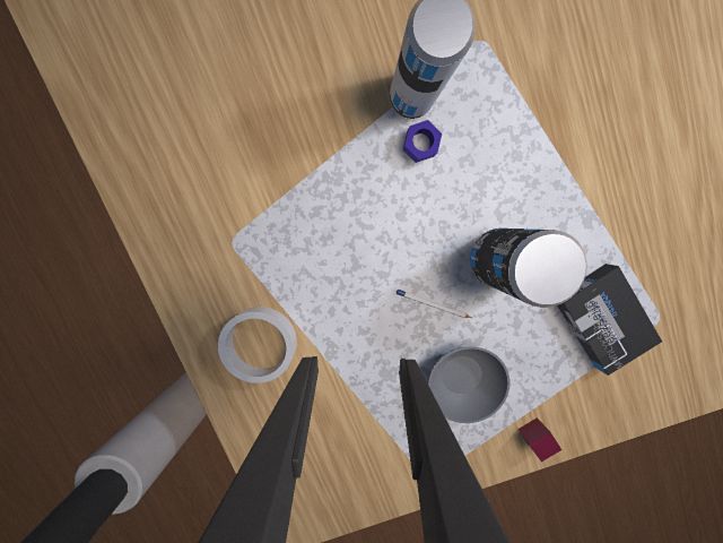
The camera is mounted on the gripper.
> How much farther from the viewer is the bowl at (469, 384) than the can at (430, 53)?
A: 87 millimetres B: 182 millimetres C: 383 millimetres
B
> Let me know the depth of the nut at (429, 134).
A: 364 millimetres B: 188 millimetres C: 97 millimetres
A
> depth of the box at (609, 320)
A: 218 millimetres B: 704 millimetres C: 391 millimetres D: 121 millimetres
C
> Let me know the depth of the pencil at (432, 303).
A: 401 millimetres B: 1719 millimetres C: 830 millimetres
A
